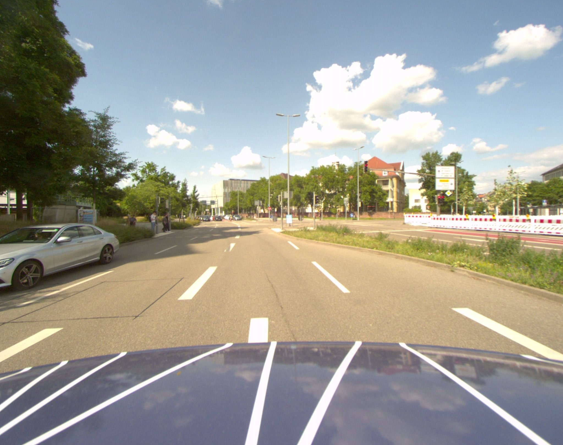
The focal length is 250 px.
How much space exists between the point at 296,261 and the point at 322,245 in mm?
3700

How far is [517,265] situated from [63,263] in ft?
37.3

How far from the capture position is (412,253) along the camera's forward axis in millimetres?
9142

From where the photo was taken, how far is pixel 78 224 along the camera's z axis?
2180 cm

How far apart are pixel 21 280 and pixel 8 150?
40.4 ft

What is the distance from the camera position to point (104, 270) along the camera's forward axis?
25.8 feet

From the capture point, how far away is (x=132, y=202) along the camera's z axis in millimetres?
43937

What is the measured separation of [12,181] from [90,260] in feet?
41.5

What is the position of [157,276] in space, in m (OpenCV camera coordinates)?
(-3.56, 1.54, 7.12)

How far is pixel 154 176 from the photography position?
5900cm

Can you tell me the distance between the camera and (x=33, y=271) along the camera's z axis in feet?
18.4

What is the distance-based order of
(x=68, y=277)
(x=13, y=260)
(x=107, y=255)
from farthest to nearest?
(x=107, y=255) → (x=68, y=277) → (x=13, y=260)

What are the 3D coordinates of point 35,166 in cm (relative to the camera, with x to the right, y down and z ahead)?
(-1433, -325, 1405)

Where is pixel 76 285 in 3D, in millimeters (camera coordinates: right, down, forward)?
(-5260, 1616, 6280)

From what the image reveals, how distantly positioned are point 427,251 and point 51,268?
421 inches

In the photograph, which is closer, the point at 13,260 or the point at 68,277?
the point at 13,260

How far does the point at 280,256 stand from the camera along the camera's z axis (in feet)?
31.8

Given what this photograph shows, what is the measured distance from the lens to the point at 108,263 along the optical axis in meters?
8.44

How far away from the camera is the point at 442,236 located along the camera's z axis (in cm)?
1633

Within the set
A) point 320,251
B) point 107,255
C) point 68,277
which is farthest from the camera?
point 320,251

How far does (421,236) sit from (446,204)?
246ft

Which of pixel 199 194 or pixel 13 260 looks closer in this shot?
pixel 13 260

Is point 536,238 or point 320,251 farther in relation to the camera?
point 536,238
